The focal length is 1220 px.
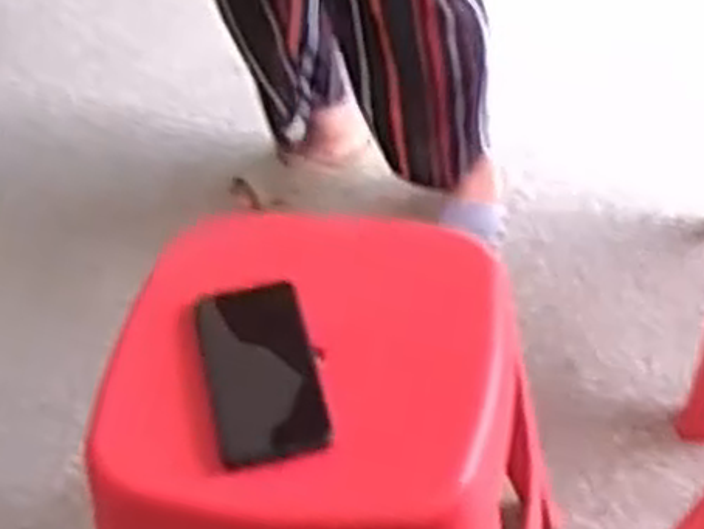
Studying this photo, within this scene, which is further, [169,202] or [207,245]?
[169,202]

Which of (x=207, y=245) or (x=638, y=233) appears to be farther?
(x=638, y=233)

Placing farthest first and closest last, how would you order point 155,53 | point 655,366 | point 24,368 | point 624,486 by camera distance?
1. point 155,53
2. point 24,368
3. point 655,366
4. point 624,486

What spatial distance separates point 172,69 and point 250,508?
1222 mm

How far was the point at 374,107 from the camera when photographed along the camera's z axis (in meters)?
1.426

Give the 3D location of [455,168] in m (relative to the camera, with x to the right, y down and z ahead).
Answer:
(0.128, -0.119, 1.512)

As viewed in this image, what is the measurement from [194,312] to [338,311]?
10.7 centimetres

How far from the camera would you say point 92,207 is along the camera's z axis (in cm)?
180.5

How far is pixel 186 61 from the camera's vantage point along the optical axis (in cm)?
195.4

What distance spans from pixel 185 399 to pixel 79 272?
992 mm

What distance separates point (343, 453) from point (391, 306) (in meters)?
0.129

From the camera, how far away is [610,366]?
1.450 metres

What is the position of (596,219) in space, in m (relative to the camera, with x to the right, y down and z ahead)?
(0.321, -0.059, 1.589)

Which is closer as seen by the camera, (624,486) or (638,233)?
(624,486)

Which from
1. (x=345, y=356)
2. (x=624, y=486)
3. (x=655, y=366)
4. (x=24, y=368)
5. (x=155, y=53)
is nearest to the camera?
(x=345, y=356)

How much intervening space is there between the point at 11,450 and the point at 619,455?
697 millimetres

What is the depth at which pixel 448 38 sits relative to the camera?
1.339m

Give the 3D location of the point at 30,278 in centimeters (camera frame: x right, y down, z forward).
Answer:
(-46.4, 2.0, 180.2)

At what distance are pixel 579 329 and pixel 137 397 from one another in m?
0.757

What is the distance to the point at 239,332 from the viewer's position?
89.8 centimetres

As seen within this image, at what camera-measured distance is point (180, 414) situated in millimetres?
863

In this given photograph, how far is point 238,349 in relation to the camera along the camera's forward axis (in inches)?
35.04

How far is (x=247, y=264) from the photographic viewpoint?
94.4cm
